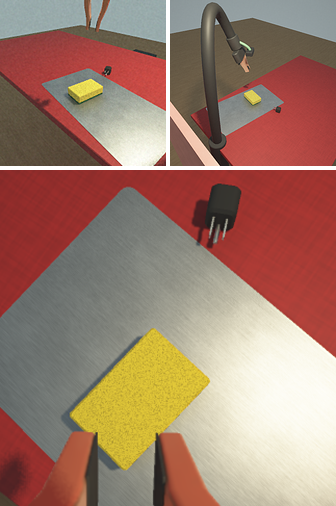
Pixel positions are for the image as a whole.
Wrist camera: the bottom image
<question>How far would I have to move to get from the sponge @ (140, 398) to the plug @ (222, 209) in a straight line?
A) 18.8cm
B) 10.1cm</question>
<answer>A)</answer>
<question>How far is the plug @ (222, 209) from me, looking through this camera?
A) 98.7cm
B) 21.7cm
C) 35.9cm
D) 59.5cm</question>
<answer>C)</answer>
<question>Estimate depth: the sponge @ (140, 398).
A) 32.2cm
B) 18.3cm</question>
<answer>A)</answer>
<question>What's the camera depth reading for the spot at (162, 421)?
A) 31.7cm
B) 59.2cm</question>
<answer>A)</answer>
